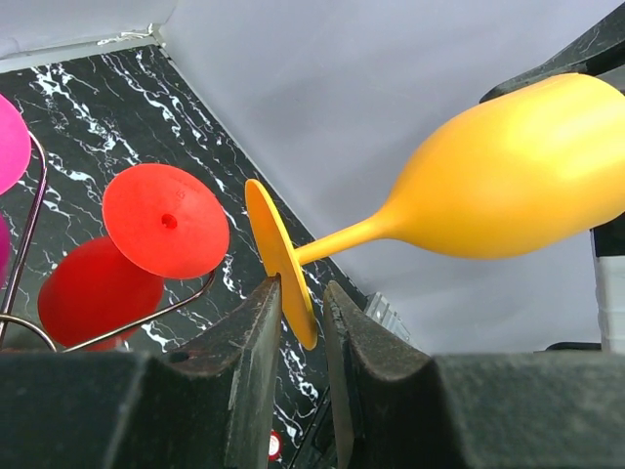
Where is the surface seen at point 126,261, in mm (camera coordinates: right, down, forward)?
(-119, 16, 254)

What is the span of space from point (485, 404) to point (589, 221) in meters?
0.184

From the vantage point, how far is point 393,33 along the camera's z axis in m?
0.614

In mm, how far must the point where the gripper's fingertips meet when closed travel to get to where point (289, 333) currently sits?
558

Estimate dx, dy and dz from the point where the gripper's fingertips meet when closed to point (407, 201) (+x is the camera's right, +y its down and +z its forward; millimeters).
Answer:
(48, -35, 24)

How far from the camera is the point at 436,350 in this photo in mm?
917

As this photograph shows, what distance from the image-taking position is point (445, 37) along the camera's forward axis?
0.583m

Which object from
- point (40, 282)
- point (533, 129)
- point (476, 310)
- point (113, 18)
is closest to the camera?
point (533, 129)

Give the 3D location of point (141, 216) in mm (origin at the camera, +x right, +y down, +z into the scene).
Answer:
(-91, -11, 212)

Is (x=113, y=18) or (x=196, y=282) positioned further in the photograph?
(x=113, y=18)

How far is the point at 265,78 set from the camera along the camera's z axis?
0.743 meters

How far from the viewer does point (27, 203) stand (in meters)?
0.485

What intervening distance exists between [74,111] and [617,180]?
66.3 cm

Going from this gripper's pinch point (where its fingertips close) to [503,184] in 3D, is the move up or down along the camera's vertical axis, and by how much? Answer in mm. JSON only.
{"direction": "up", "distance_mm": 41}

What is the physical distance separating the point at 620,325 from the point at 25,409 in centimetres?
45.3

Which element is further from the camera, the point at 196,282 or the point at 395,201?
the point at 196,282

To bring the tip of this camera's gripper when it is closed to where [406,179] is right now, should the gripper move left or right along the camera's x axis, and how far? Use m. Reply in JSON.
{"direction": "right", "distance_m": 0.049}

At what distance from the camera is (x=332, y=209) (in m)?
0.818

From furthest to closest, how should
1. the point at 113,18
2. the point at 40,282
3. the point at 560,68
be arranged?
the point at 113,18, the point at 40,282, the point at 560,68

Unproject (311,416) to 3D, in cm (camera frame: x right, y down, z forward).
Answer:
(0.9, 30.2, 64.1)

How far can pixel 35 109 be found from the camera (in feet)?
1.777

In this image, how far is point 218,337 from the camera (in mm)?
86

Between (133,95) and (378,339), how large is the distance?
717 mm

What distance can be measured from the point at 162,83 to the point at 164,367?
79.4 centimetres

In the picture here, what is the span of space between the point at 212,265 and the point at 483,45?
559 mm

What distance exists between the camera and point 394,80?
0.643 meters

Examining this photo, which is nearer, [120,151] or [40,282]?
[40,282]
